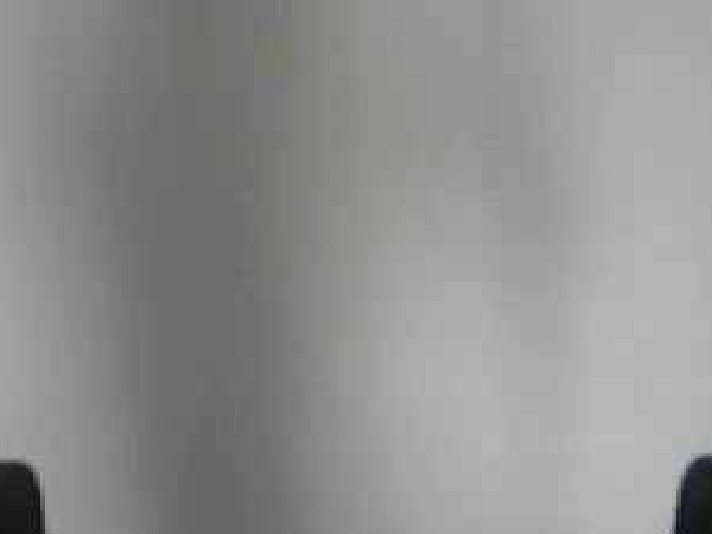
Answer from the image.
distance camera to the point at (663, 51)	27 centimetres
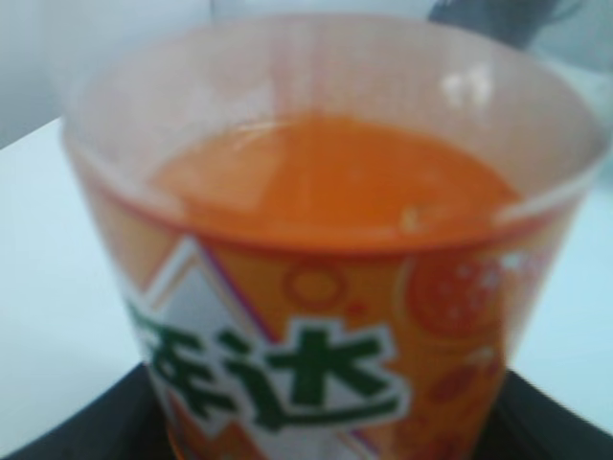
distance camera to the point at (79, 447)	7 centimetres
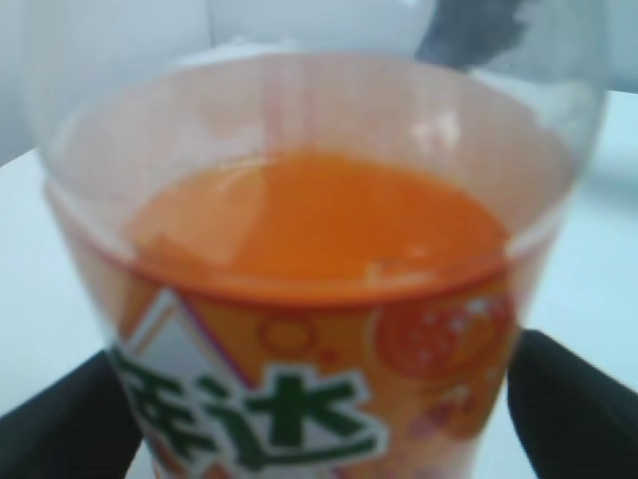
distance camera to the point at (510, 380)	12 centimetres
